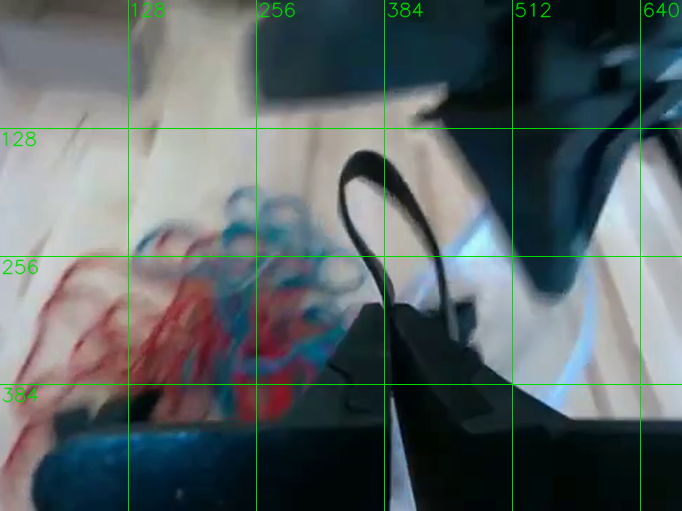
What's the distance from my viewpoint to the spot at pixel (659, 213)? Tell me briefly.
That's 46.1 cm.
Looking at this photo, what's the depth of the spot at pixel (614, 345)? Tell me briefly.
Around 35.8 cm.
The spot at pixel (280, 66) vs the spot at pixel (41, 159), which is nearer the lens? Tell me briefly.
I'd say the spot at pixel (280, 66).
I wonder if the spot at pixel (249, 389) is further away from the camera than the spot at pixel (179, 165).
no
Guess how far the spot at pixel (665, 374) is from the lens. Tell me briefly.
Estimated at 35.6 cm.
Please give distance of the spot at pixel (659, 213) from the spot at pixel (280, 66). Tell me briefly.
About 49.5 cm, straight-line.
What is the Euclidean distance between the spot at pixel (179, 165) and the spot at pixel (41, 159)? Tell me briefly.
approx 9.2 cm
